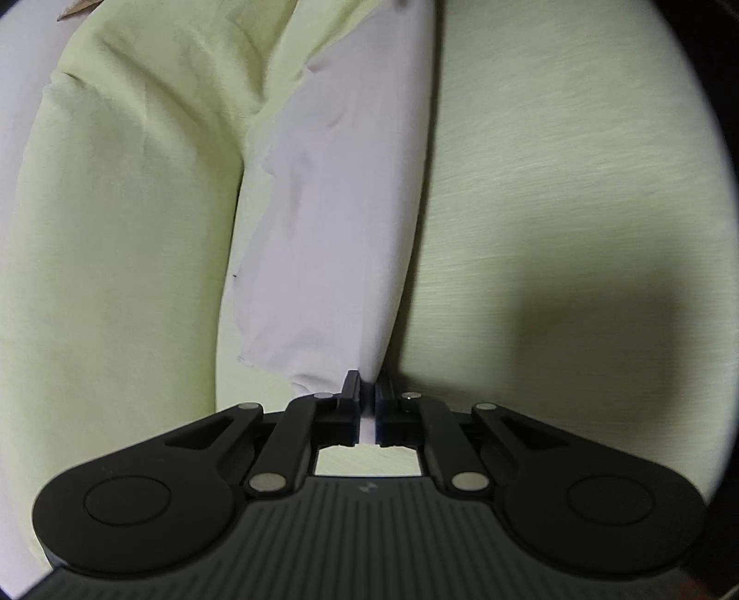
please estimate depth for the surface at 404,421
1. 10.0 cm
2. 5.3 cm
1. 10.0 cm
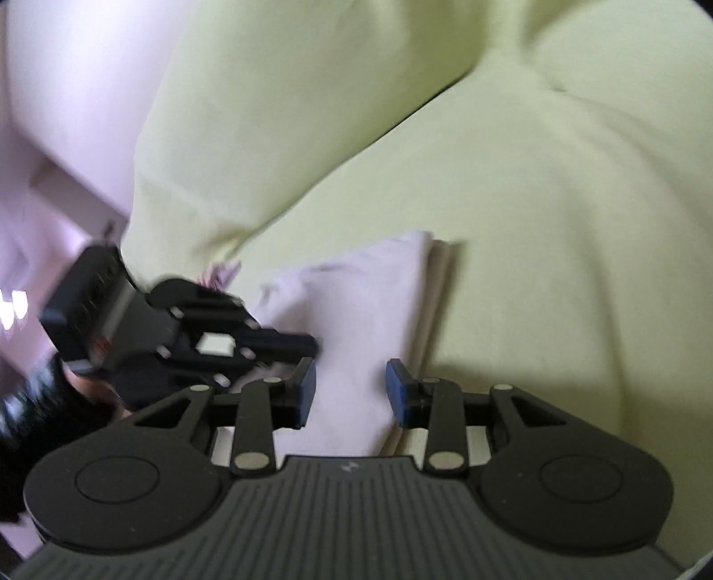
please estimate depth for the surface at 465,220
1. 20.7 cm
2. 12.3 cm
1. 20.7 cm
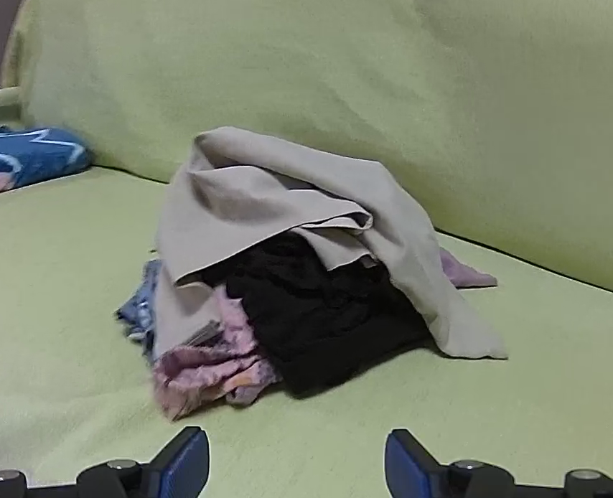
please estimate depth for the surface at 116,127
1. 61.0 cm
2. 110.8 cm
2. 110.8 cm
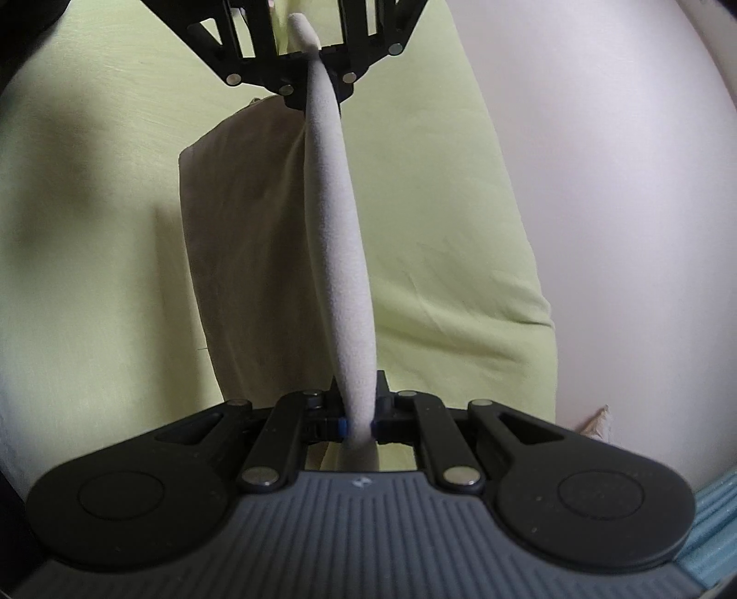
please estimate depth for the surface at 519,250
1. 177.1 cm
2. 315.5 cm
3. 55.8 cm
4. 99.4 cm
3. 55.8 cm
